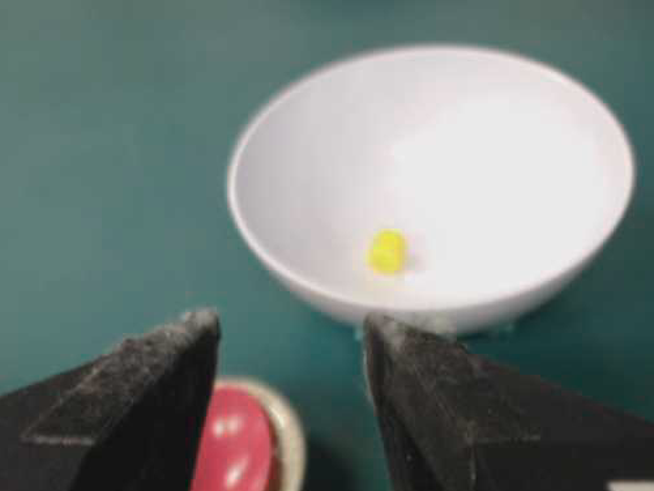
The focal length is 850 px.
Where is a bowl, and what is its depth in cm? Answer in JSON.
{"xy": [431, 179], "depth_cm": 39.5}
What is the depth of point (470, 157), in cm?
38.9
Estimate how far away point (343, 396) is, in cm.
33.9
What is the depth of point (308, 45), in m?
0.521
